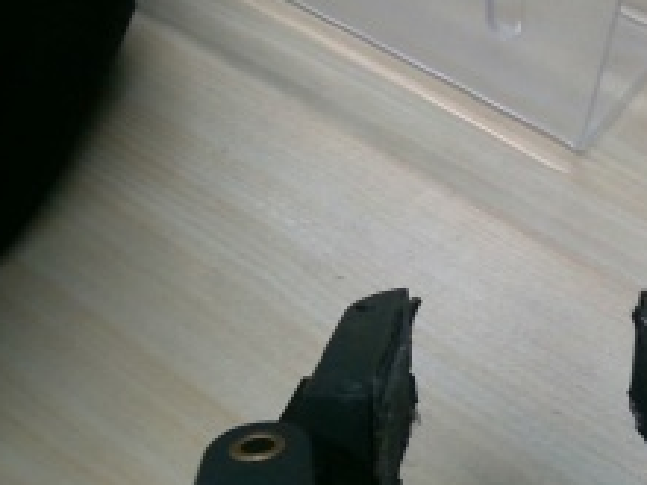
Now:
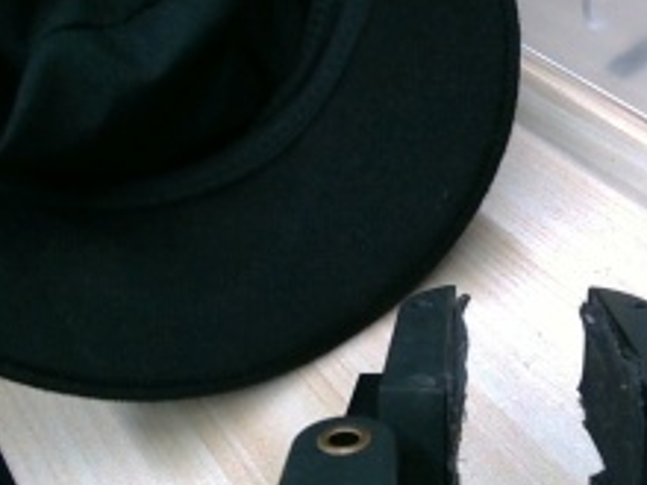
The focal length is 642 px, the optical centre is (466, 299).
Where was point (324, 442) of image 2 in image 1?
on the gripper
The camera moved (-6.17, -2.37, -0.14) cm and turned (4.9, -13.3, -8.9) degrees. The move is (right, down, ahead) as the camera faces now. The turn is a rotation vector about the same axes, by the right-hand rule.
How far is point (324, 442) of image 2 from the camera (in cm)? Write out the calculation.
Same point in image 1: it moves with the camera, so can't triangulate
Depth ~ 6.7 cm
